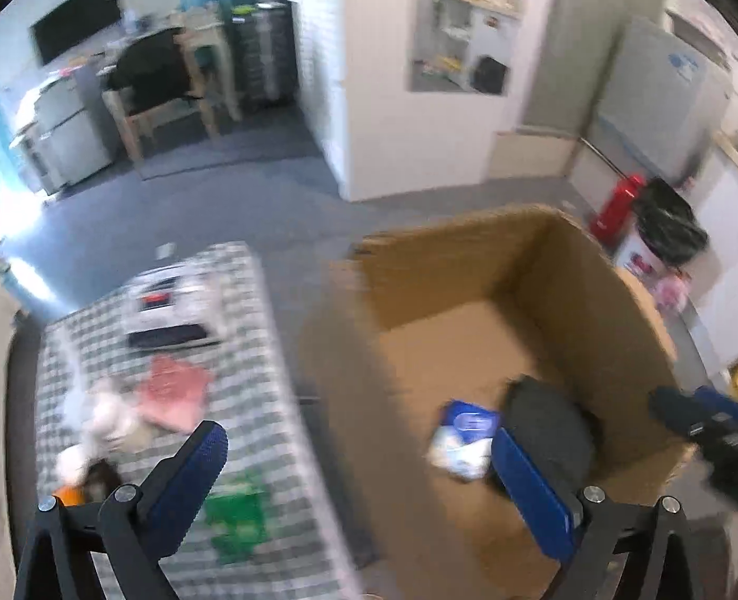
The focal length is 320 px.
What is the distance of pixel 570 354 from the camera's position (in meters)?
0.319

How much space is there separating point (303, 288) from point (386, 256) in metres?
0.743

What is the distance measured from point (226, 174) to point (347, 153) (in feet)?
2.218

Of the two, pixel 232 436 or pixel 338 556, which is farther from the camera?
pixel 232 436

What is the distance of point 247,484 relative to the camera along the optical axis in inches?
8.85

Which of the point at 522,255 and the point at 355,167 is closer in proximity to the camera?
the point at 522,255

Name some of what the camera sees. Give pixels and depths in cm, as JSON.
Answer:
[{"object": "green packet", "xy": [237, 515], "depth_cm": 20.2}]

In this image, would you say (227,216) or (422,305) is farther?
(227,216)

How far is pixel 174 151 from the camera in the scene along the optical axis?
1.520 m

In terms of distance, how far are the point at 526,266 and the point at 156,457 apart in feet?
1.500

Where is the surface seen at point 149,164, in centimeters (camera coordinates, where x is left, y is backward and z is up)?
(127.0, -146.8, 84.0)

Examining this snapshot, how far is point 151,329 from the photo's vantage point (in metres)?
0.275

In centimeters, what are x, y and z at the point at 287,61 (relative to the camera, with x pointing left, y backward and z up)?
(46.2, -151.0, 144.6)

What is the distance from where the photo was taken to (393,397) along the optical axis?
0.591 feet

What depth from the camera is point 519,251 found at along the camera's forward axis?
0.332 meters

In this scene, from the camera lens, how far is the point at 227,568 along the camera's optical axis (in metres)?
0.188

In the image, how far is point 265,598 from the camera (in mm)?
174

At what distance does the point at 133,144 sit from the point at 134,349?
5.251 feet
